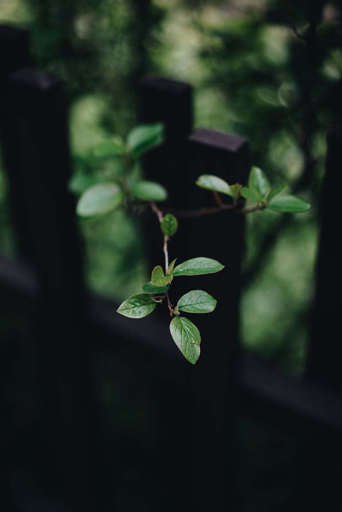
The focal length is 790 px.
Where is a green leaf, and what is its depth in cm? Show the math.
Location: (198, 266)
Opposite edges: (173, 270), (223, 265)
Size in the image = sqrt((223 - 173)^2 + (270 - 265)^2) = 50 px
Actual size: about 3.6 cm
Depth = focal length * actual size / size in the image = 790 * 3.6 / 50 = 56.9 cm
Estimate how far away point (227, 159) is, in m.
0.683
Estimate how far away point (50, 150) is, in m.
0.824
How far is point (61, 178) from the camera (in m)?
0.845
